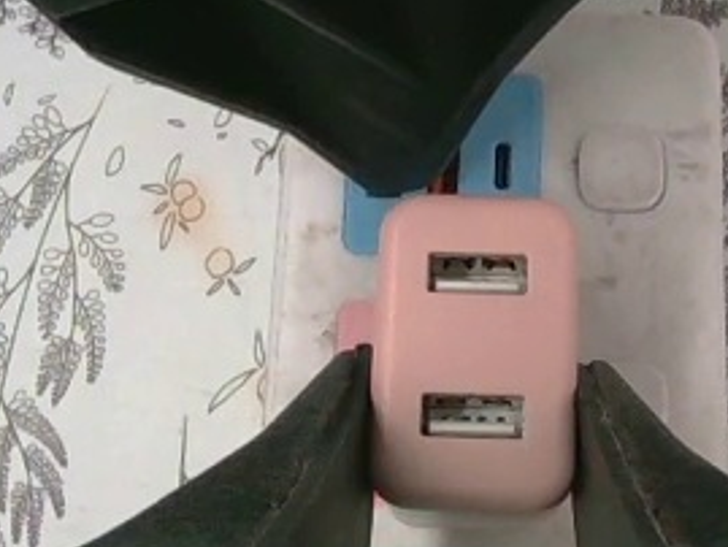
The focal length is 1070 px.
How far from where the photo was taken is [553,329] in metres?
0.130

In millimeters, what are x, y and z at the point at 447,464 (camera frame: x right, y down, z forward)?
(10, 23, 127)

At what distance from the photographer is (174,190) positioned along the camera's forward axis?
0.725 feet

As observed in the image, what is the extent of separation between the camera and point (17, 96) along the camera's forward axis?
0.750ft

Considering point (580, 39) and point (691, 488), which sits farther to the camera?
point (580, 39)

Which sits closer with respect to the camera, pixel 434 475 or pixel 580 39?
pixel 434 475

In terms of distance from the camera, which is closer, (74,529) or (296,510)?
(296,510)

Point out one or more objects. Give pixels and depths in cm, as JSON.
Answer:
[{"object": "white power strip", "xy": [658, 277], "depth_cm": 17.8}, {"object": "pink plug", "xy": [472, 353], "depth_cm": 13.0}]

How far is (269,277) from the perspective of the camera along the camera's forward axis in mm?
215

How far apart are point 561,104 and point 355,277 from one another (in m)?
0.047

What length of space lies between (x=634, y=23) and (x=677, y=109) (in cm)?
1.8

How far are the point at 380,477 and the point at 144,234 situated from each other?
106 mm

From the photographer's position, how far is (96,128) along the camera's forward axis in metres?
0.225

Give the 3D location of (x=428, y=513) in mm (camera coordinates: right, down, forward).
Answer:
(8, 29, 130)

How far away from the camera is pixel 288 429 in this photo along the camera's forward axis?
0.114 m

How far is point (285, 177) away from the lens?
0.190 meters

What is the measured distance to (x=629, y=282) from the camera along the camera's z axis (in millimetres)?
178

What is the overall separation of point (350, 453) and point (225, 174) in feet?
0.379
